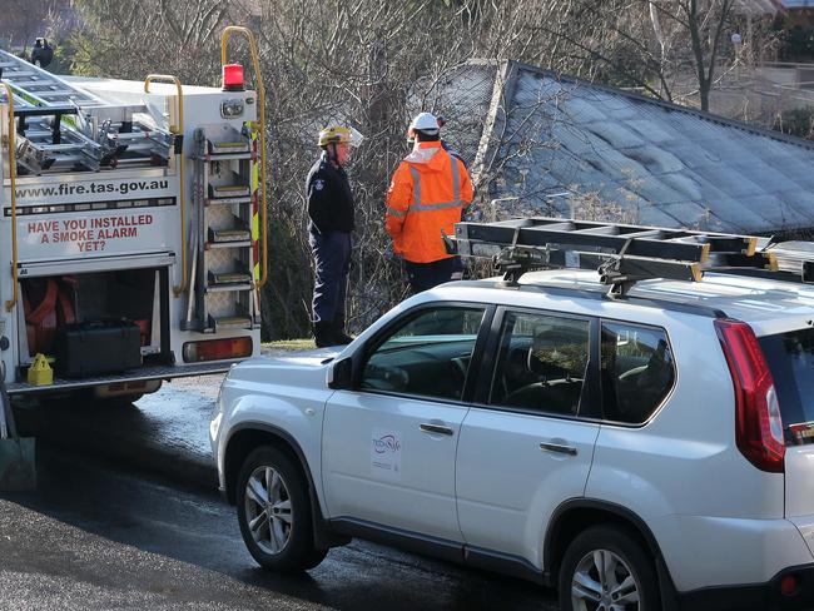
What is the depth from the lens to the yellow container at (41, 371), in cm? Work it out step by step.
Opposite edges: (40, 353), (40, 386)
True span across the line of sight: about 20.6 cm
Span in pixels = 386 - 353 = 33 px
Focal length: about 2970 px
Distance from the camera = focal length * true span / span in pixels = 2970 * 20.6 / 33 = 1854.0 cm
